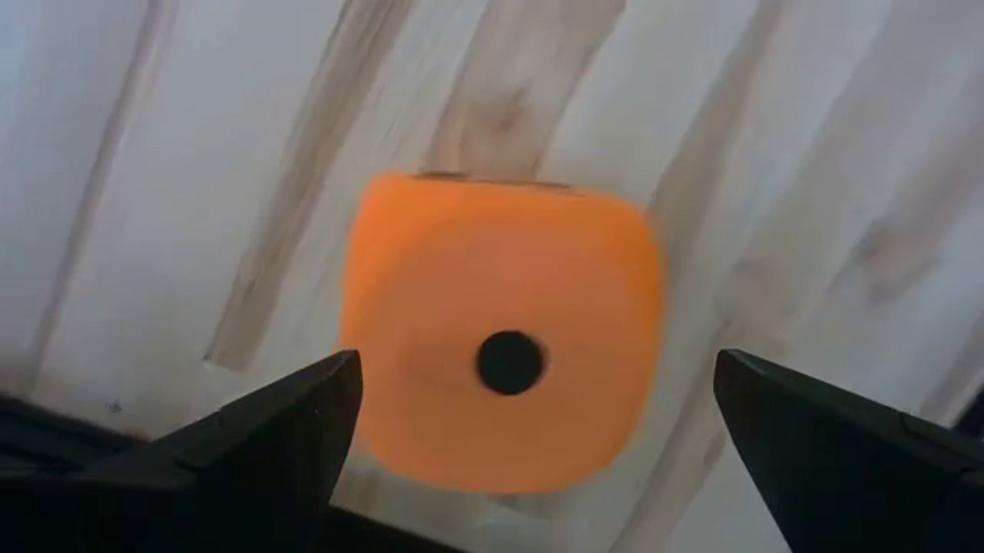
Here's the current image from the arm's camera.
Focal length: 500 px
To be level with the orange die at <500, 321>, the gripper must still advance 1.0 cm.
